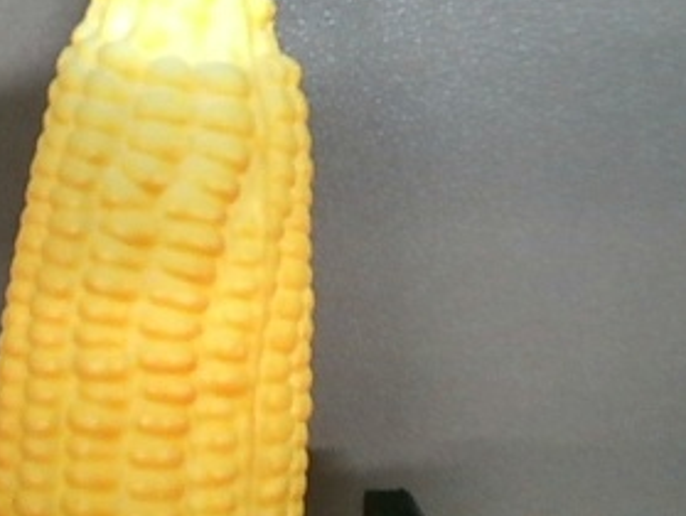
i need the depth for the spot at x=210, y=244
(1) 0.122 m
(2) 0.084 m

1

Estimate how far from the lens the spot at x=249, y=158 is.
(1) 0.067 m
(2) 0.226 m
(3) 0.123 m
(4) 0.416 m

3

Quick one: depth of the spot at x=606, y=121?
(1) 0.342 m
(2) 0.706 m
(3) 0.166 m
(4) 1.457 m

3

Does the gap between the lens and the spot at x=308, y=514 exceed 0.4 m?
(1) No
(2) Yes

1

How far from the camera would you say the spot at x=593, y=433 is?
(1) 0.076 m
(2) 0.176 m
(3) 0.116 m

2

